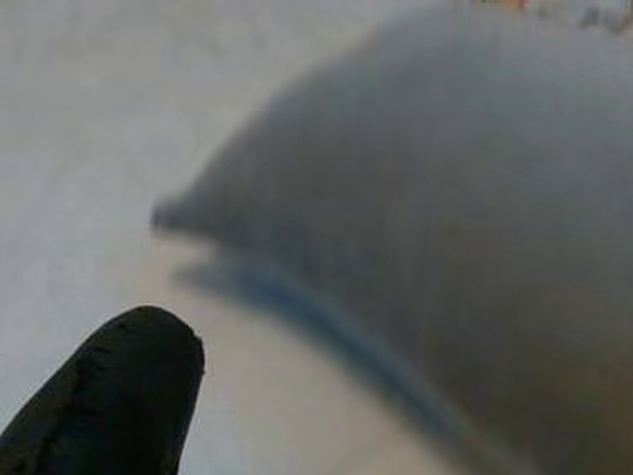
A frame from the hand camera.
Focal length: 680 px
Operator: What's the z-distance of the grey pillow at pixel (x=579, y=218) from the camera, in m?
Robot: The depth is 0.23 meters.
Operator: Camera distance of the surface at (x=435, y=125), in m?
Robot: It's 0.29 meters away.
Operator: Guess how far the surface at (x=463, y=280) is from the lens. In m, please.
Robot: The camera is 0.25 meters from the surface at (x=463, y=280).
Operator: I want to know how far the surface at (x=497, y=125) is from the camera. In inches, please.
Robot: That's 11 inches.
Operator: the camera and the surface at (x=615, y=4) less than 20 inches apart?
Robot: no
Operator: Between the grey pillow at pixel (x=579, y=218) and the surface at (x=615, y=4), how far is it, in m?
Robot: About 0.71 meters.
